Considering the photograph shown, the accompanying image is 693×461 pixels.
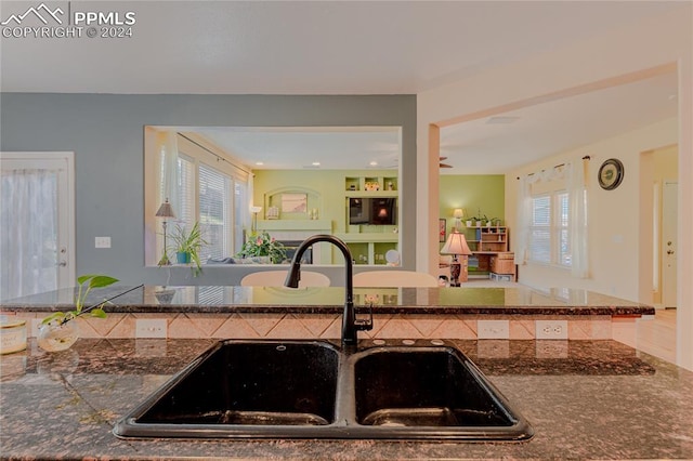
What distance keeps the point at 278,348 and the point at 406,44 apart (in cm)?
235

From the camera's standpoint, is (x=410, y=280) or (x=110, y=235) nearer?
(x=410, y=280)

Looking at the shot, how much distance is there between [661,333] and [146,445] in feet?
16.9

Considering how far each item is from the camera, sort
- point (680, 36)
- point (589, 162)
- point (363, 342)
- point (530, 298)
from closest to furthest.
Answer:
point (363, 342)
point (530, 298)
point (680, 36)
point (589, 162)

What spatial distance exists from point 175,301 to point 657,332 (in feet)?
16.4

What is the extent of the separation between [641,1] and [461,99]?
4.49 ft

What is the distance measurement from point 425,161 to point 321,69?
132 cm

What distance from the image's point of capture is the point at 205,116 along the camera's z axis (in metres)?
3.63

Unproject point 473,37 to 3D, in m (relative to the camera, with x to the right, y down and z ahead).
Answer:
(0.88, -1.34, 2.45)

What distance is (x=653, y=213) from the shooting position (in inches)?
208

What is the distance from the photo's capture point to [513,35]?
2.43m

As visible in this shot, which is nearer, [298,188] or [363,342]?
[363,342]

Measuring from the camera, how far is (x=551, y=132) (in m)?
4.92

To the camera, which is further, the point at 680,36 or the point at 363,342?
the point at 680,36

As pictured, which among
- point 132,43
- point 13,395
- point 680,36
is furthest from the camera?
point 132,43

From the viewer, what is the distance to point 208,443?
58 cm

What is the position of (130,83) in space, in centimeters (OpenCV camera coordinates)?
(-204, -138, 334)

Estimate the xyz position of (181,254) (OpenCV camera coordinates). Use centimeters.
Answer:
(-177, 26, 380)

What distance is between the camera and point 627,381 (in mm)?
821

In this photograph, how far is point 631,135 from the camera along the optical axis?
15.8 feet

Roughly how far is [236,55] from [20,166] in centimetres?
265

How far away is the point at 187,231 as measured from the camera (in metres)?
4.79

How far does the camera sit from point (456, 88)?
3.28m
